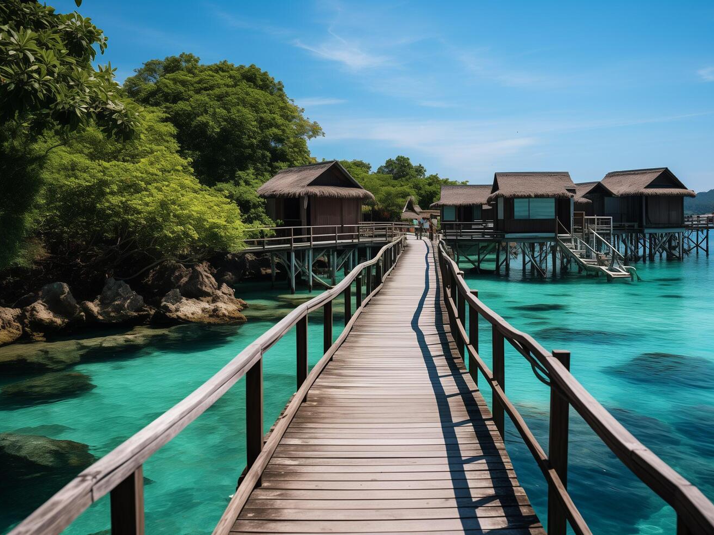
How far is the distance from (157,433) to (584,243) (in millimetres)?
31630

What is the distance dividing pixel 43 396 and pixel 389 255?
1169 centimetres

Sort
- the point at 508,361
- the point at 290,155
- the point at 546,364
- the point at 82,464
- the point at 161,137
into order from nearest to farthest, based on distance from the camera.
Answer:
1. the point at 546,364
2. the point at 82,464
3. the point at 508,361
4. the point at 161,137
5. the point at 290,155

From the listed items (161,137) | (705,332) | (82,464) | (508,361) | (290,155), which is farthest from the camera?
(290,155)

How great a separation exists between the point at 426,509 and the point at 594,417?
1359 millimetres

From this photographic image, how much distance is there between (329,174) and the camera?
28815 mm

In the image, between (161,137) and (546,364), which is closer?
(546,364)

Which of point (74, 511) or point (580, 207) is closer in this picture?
point (74, 511)

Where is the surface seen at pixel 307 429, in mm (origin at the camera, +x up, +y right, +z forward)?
(-1326, -401, 4656)

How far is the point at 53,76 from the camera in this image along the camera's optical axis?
9535 millimetres

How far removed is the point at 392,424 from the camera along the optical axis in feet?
15.7

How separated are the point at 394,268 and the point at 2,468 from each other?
1288 cm

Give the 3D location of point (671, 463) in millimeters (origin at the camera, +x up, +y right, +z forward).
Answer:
(-2926, 4694, 8212)

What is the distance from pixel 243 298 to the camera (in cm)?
2457

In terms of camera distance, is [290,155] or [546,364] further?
[290,155]

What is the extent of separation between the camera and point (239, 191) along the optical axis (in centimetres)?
2962

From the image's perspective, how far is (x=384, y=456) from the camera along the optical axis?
4128mm

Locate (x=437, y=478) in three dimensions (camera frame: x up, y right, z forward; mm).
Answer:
(-1403, 540, 3741)

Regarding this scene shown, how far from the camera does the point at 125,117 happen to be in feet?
36.3

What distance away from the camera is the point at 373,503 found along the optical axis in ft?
11.2

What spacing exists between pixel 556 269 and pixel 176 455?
34378 millimetres

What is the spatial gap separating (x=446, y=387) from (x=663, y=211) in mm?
38675

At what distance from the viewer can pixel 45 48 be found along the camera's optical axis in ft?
32.7
